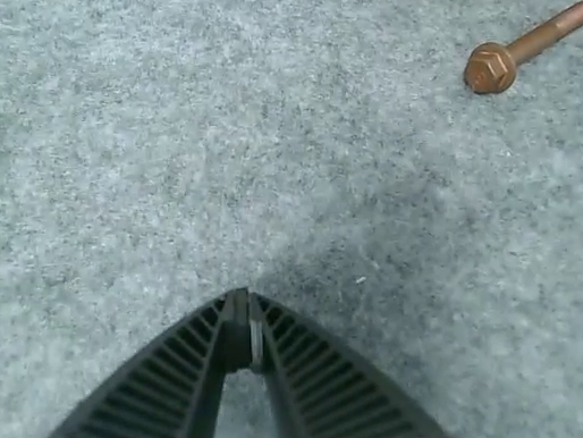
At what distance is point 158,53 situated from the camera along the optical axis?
0.206 meters

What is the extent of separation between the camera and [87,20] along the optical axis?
0.210 metres

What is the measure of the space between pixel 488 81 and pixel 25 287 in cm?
18.3

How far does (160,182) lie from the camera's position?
0.598 ft

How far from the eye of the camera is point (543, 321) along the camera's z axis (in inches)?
6.80

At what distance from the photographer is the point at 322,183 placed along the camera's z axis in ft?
0.615

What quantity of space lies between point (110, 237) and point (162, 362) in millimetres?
83

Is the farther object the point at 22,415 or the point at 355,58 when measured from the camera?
the point at 355,58

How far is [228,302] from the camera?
0.404 ft

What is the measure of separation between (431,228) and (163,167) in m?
0.099

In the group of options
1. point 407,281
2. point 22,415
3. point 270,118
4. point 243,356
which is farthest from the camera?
point 270,118

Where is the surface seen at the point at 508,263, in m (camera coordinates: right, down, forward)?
(0.075, 0.016, 0.180)

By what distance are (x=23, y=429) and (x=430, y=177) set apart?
6.16 inches

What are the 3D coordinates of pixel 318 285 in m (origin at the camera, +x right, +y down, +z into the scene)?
(0.009, 0.022, 0.171)

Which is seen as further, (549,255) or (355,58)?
(355,58)

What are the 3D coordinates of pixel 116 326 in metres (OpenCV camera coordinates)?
(-0.055, 0.034, 0.161)

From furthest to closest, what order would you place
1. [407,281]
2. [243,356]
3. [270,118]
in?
1. [270,118]
2. [407,281]
3. [243,356]

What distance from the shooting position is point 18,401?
5.90 inches

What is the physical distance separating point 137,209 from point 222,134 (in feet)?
0.139

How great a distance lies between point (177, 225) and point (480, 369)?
0.110 meters

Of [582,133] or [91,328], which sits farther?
[582,133]

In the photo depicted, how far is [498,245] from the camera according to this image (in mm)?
182

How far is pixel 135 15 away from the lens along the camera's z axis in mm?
214
